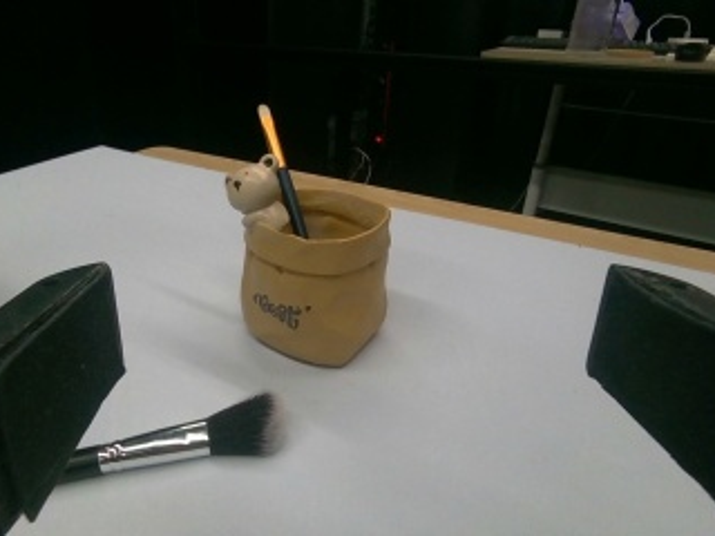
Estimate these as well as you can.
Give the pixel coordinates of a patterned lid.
Not found

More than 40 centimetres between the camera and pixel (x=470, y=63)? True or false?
True

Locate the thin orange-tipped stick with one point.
(x=282, y=168)

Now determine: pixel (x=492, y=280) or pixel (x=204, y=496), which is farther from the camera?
Pixel (x=492, y=280)

